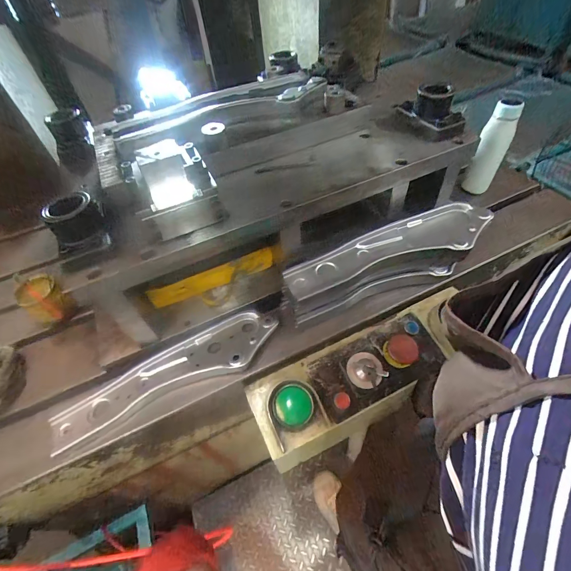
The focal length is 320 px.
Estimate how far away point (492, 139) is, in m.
0.763
